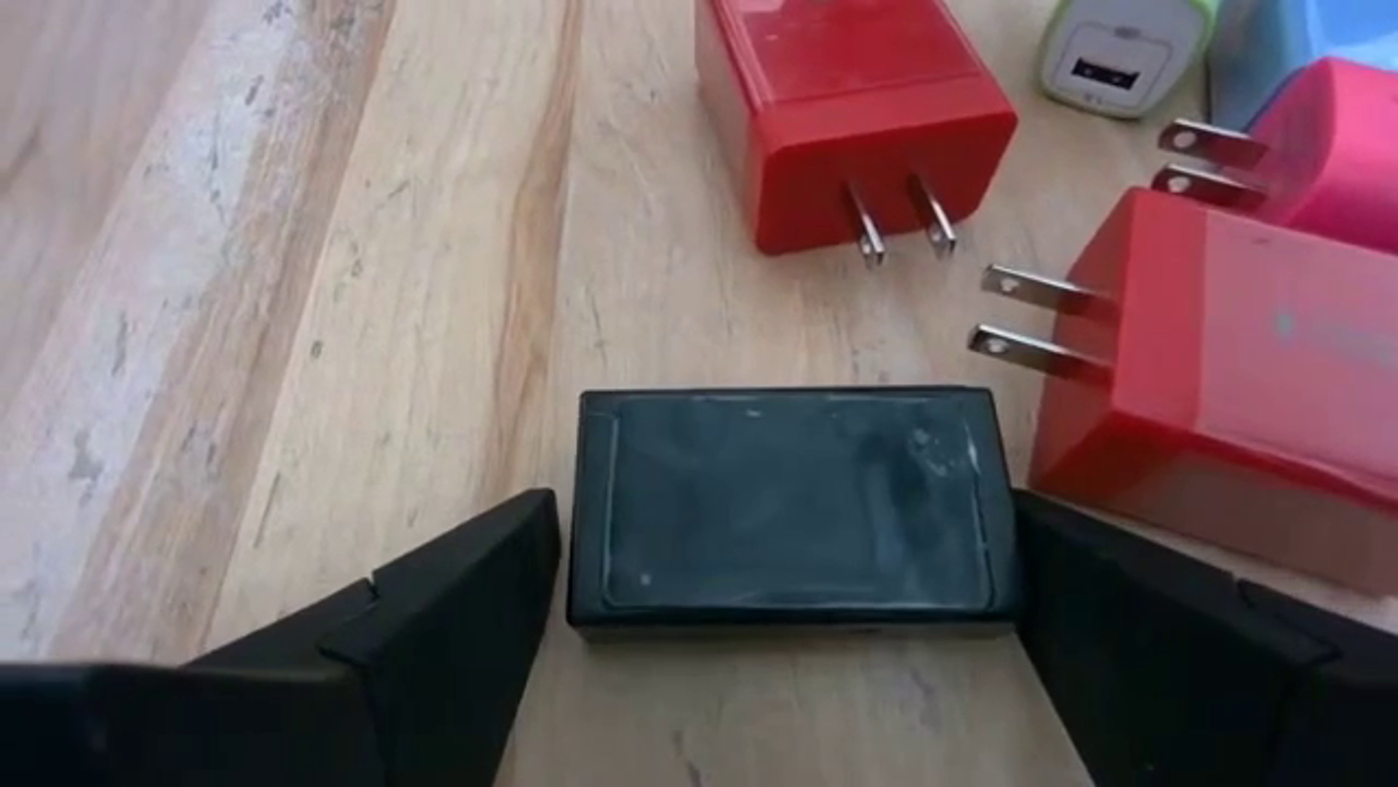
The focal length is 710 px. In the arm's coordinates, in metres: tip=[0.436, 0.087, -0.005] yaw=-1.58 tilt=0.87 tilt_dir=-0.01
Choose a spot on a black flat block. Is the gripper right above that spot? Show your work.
Black flat block: pixel (791, 508)
Spot straight below the gripper: (770, 514)
Gap right in the picture ≈ 0.001 m
Gap up in the picture ≈ -0.004 m
Picture right, in the arm's axes = (cos(yaw), sin(yaw)) = (cos(-1.58), sin(-1.58)) = (-0.009, -1.000)
Picture up, in the arm's axes = (-sin(yaw), cos(yaw)) = (1.000, -0.009)
Move = gap right × picture right + gap up × picture up = 0.001 × (-0.009, -1.000) + (-0.004) × (1.000, -0.009) = (-0.004, -0.001) m
Target = tip + move = (0.436, 0.087) + (-0.004, -0.001) = (0.432, 0.086) m
Distance to move = √((-0.004)² + (-0.001)²) = 0.004 m
Lined up (within 0.02 m)? 0.004 < 0.02, so yes
